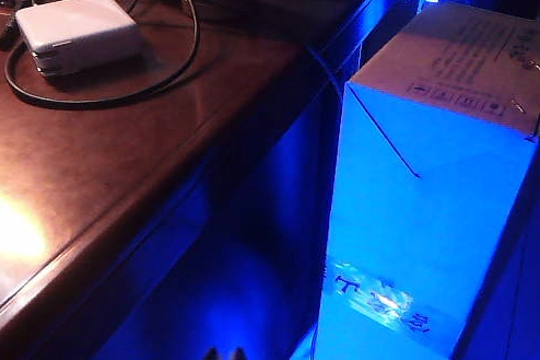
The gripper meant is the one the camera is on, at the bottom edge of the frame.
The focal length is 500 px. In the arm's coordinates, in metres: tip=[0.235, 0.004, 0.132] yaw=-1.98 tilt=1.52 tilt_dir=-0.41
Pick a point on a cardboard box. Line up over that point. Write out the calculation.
Cardboard box: at (442, 186)
Where the gripper would land: below the image
Error right in the image ≈ 0.110 m
Error up in the image ≈ 0.195 m
Image right, in the arm's axes = (cos(yaw), sin(yaw)) = (cos(-1.98), sin(-1.98)) = (-0.398, -0.917)
Image up, in the arm's axes = (-sin(yaw), cos(yaw)) = (0.917, -0.398)
Move = error right × image right + error up × image up = 0.110 × (-0.398, -0.917) + 0.195 × (0.917, -0.398) = (0.135, -0.178) m
New position = tip + move = (0.235, 0.004) + (0.135, -0.178) = (0.370, -0.174) m
Length of the move = √(0.135² + (-0.178)²) = 0.223 m
Lined up before the move (within 0.02 m)? 0.223 ≥ 0.02, so no
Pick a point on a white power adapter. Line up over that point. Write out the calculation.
White power adapter: at (78, 32)
Where the gripper would land: below the image
Error right in the image ≈ -0.145 m
Error up in the image ≈ 0.308 m
Image right, in the arm's axes = (cos(yaw), sin(yaw)) = (cos(-1.98), sin(-1.98)) = (-0.398, -0.917)
Image up, in the arm's axes = (-sin(yaw), cos(yaw)) = (0.917, -0.398)
Move = error right × image right + error up × image up = -0.145 × (-0.398, -0.917) + 0.308 × (0.917, -0.398) = (0.340, 0.010) m
New position = tip + move = (0.235, 0.004) + (0.340, 0.010) = (0.575, 0.014) m
Length of the move = √(0.340² + 0.010²) = 0.340 m
Lined up before the move (within 0.02 m)? 0.340 ≥ 0.02, so no
